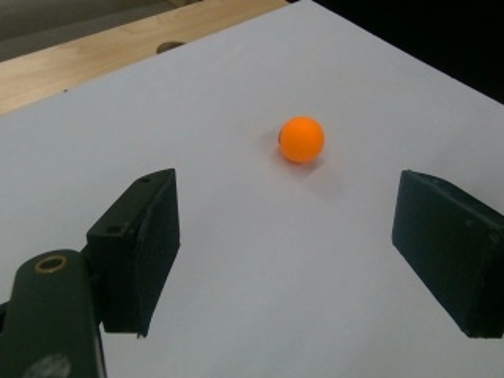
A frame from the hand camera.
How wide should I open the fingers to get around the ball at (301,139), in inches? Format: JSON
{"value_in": 1.5}

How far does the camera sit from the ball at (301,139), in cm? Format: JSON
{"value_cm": 28.8}

